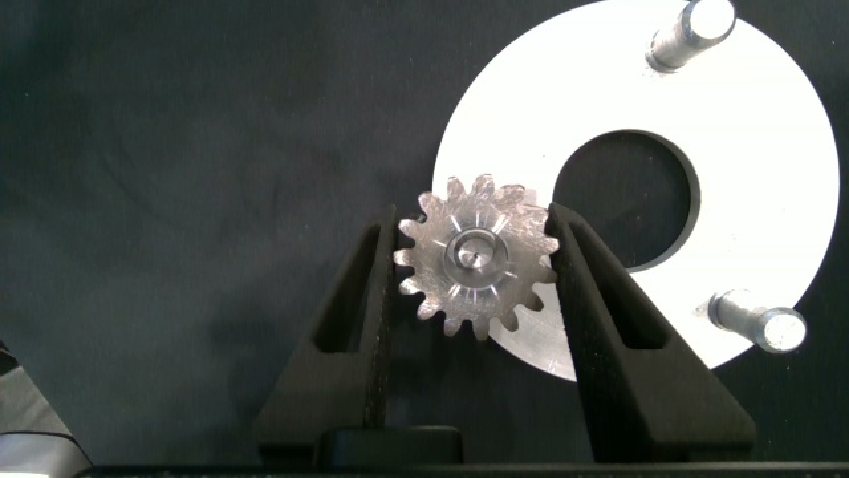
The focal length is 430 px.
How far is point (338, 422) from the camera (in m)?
0.066
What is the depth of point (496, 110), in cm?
14.7
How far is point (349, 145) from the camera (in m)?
0.166
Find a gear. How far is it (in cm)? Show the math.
Location: (482, 250)
Edges: (423, 319), (524, 191)
Size in pixels = √((524 - 423)² + (319 - 191)²) = 163 px
Actual size ≈ 4.2 cm
Depth = focal length · actual size / size in pixels = 430 · 4.2 / 163 = 11.1 cm
